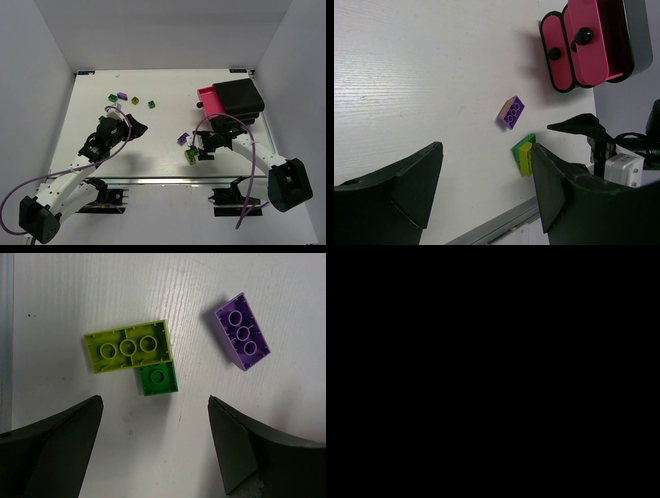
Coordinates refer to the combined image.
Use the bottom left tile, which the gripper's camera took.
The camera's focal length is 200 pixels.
Input: Looking at the image, how far left or right of the fingertips is the lime-green lego near 127,346?
Output: 2.2 centimeters to the left
Input: Side offset from my fingertips to the dark green lego near 158,379?
Output: 0.2 centimeters to the right
Input: Need the left-right offset of the purple lego near 241,331 wrt the fingertips.
Output: 7.8 centimeters to the right
Input: Find the depth of the dark green lego near 158,379.
Output: Roughly 17.9 centimeters
